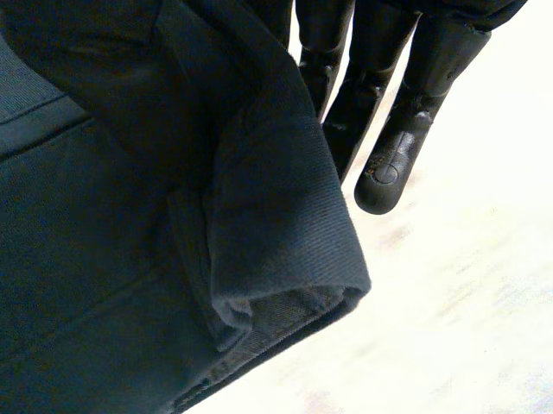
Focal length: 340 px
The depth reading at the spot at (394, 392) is 18.2 in.
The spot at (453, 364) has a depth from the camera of 17.8 in.
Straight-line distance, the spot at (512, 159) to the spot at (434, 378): 12.9 in.
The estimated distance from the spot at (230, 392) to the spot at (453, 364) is 12.7 in.
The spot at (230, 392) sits 20.3 in from the camera.
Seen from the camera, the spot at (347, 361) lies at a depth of 19.1 in.
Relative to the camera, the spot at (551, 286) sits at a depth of 17.4 in.
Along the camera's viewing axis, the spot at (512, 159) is 19.0 in out.
